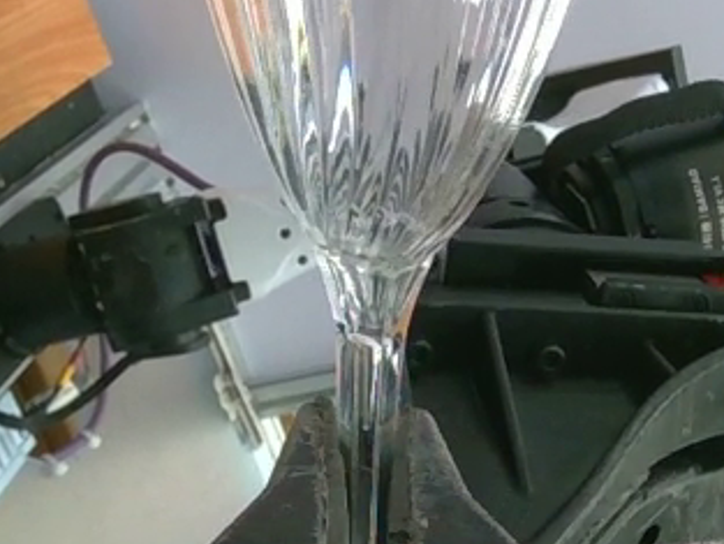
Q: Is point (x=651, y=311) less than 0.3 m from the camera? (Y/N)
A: Y
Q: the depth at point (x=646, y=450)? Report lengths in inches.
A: approx. 7.9 in
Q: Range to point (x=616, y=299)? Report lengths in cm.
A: approx. 22.4 cm
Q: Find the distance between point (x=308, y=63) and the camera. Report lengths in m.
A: approx. 0.088 m
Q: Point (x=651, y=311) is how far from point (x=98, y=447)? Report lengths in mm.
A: approx. 525 mm
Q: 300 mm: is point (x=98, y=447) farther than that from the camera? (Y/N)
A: Y
